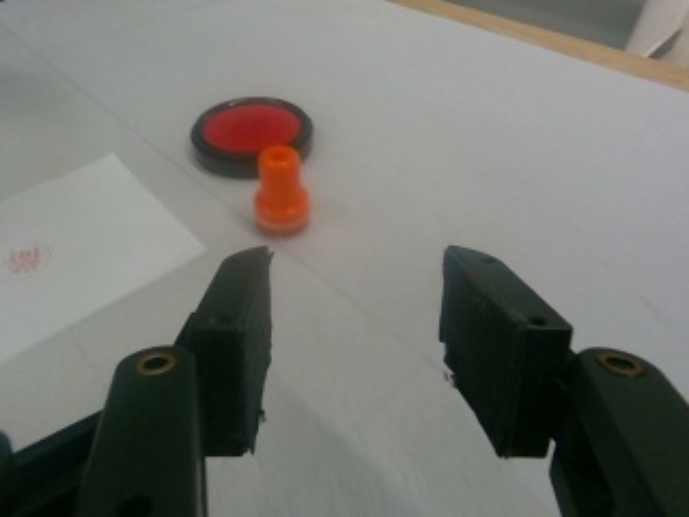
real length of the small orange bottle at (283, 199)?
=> The physical length of the small orange bottle at (283, 199) comes to roughly 3.9 centimetres.
